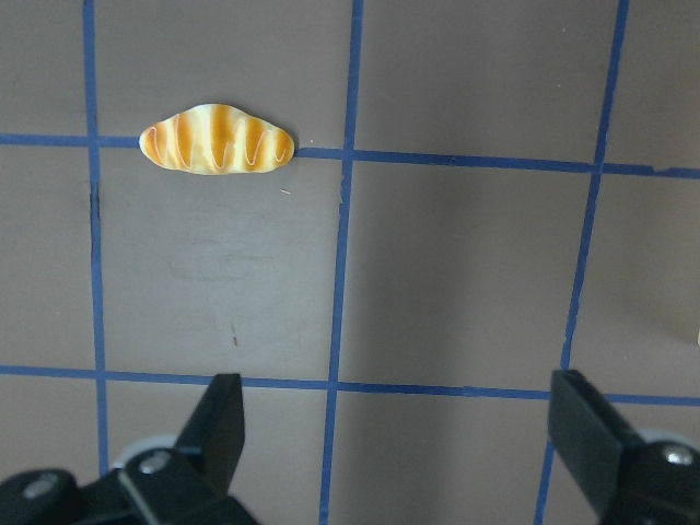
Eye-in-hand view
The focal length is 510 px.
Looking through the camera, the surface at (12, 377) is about 0.53 m away.
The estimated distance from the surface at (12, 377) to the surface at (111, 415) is 0.11 m.
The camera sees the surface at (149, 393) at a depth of 0.54 m.
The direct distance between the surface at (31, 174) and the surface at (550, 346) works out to 0.54 m.
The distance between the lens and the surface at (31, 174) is 0.49 m.
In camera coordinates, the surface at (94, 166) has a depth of 0.49 m.
